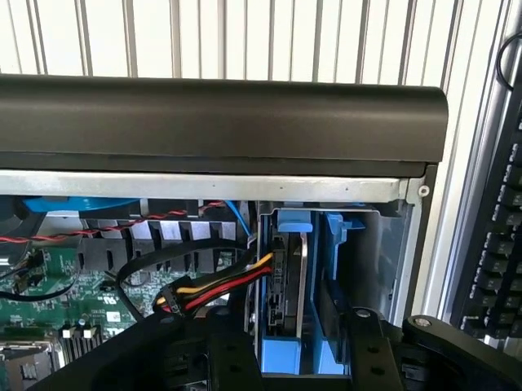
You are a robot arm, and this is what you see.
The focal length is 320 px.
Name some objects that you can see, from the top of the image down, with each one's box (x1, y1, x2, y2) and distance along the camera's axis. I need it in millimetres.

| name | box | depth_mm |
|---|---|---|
| black power cable | [495, 31, 522, 91] | 288 |
| black power cable | [116, 239, 245, 321] | 187 |
| green circuit board | [0, 248, 232, 340] | 324 |
| black power cable | [0, 270, 80, 302] | 297 |

